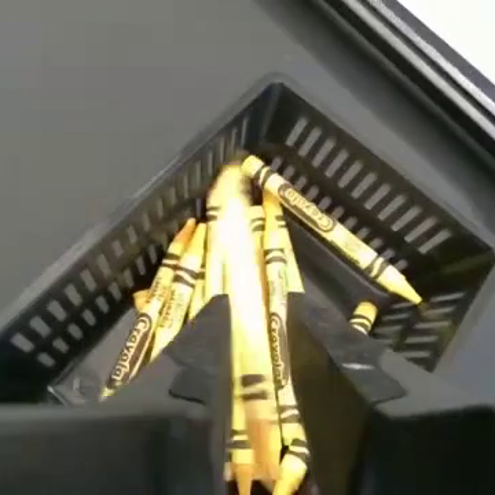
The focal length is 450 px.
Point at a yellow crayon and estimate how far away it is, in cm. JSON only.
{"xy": [377, 268], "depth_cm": 18.4}
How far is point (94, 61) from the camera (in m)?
0.226
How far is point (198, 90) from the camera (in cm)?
23.0
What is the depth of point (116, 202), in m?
0.200
